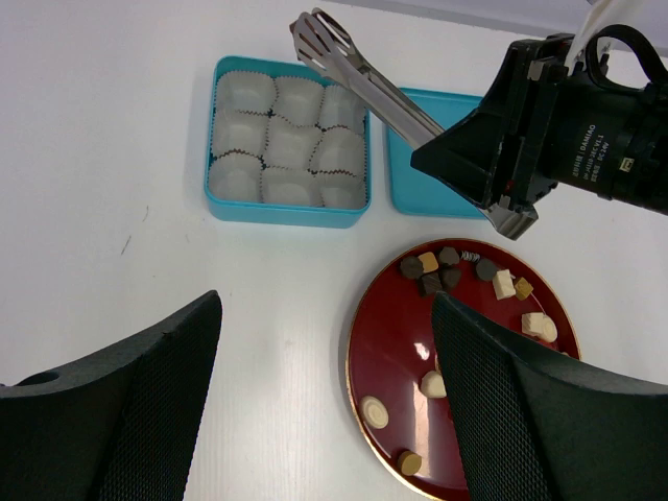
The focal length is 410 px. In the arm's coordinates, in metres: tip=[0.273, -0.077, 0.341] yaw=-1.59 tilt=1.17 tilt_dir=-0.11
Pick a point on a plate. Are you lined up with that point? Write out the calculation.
Plate: pixel (390, 343)
Going straight down, the gripper lands at: (269, 349)
Gap right in the picture: about 0.141 m
Gap up in the picture: about 0.007 m
Picture right, in the arm's axes = (cos(yaw), sin(yaw)) = (cos(-1.59), sin(-1.59)) = (-0.019, -1.000)
Picture up, in the arm's axes = (-sin(yaw), cos(yaw)) = (1.000, -0.019)
Move = gap right * picture right + gap up * picture up = 0.141 * (-0.019, -1.000) + 0.007 * (1.000, -0.019) = (0.004, -0.141) m
New position = tip + move = (0.273, -0.077) + (0.004, -0.141) = (0.277, -0.218) m
Distance to move = sqrt(0.004^2 + (-0.141)^2) = 0.141 m
Lined up (within 0.02 m)? 0.141 >= 0.02, so no
